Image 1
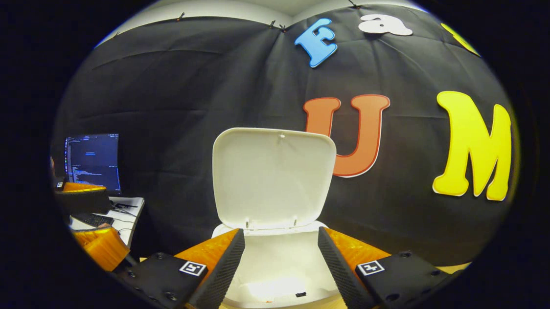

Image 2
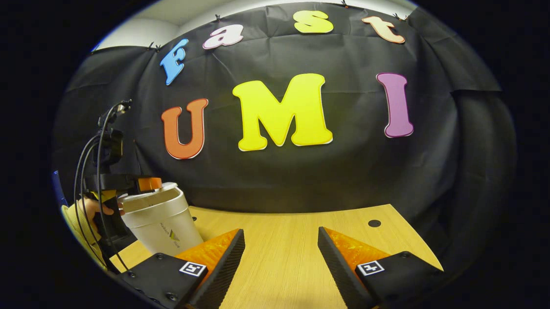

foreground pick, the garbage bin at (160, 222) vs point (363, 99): The garbage bin at (160, 222).
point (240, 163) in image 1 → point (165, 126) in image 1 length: 66.5 cm.
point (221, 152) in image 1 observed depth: 21.7 cm.
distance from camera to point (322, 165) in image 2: 58.2 cm.
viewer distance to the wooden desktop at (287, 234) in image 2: 51.8 cm.
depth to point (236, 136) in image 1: 21.5 cm.
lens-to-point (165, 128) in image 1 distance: 63.0 cm.
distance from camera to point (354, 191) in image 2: 59.3 cm.
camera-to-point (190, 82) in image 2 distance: 65.9 cm.
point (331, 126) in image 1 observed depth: 52.7 cm.
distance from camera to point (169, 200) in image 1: 64.3 cm.
